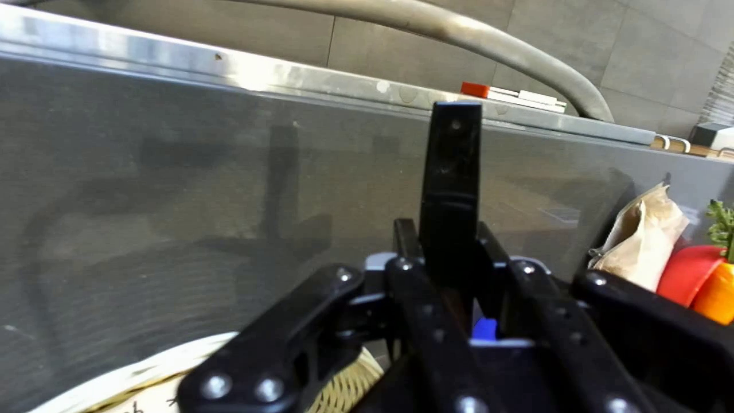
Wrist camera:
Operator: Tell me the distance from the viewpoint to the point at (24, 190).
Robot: Approximately 15.7 centimeters.
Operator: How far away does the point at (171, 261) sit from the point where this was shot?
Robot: Approximately 19.4 centimeters.
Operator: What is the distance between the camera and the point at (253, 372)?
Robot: Approximately 8.3 centimeters.
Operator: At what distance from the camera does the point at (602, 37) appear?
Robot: Approximately 161.4 centimeters.
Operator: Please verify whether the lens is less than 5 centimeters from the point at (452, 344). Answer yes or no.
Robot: No.
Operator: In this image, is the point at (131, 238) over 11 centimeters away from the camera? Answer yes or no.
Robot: Yes.
